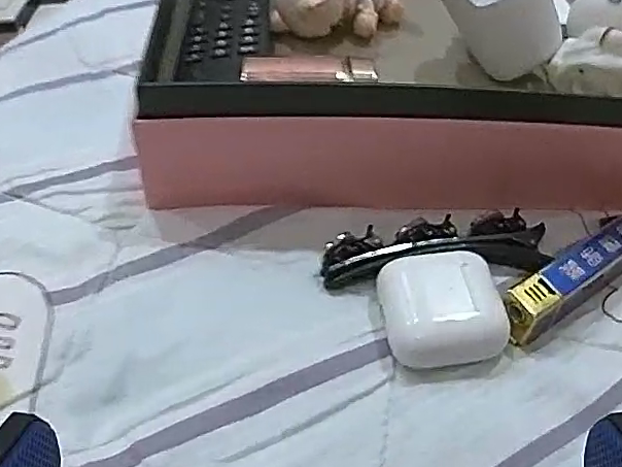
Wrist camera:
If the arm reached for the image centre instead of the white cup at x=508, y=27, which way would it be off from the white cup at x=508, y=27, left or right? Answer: left
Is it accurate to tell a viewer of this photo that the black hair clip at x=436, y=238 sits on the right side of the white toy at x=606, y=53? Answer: no
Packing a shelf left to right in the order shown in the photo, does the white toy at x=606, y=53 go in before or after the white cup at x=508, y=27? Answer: after
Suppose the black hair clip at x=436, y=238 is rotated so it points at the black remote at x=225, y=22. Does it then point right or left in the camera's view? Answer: left
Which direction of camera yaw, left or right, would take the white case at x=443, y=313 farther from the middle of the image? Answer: left
